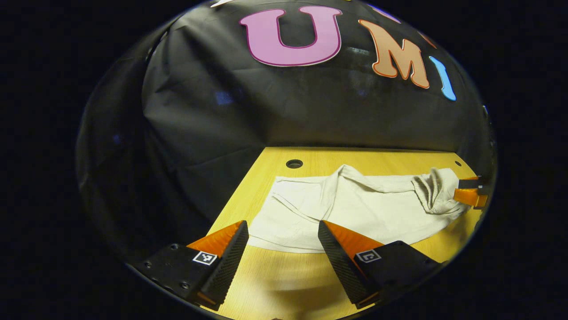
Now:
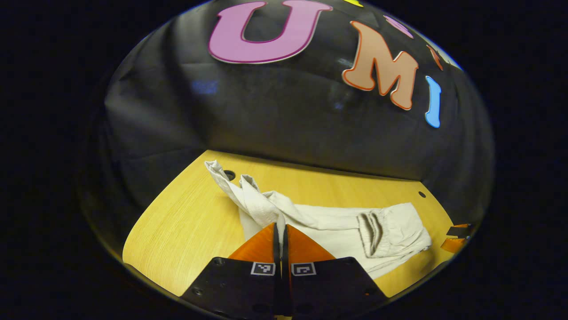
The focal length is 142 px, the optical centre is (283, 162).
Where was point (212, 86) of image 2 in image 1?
[269, 88]
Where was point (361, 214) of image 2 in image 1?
[414, 178]
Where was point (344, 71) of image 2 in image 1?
[373, 64]
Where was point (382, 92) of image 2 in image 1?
[404, 77]
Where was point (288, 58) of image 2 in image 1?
[330, 58]
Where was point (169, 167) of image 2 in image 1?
[232, 167]
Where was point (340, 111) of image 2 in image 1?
[378, 97]
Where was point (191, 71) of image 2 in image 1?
[243, 77]
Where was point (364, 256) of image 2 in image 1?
[425, 212]
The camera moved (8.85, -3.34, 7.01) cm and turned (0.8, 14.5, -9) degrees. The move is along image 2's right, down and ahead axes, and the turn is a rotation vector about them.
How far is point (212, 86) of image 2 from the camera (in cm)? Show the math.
In image 1: (269, 88)
Lens distortion: too large to triangulate
Estimated depth ≈ 29.3 cm
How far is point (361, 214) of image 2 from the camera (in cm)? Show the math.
In image 1: (414, 178)
Lens distortion: too large to triangulate
Estimated depth ≈ 28.8 cm
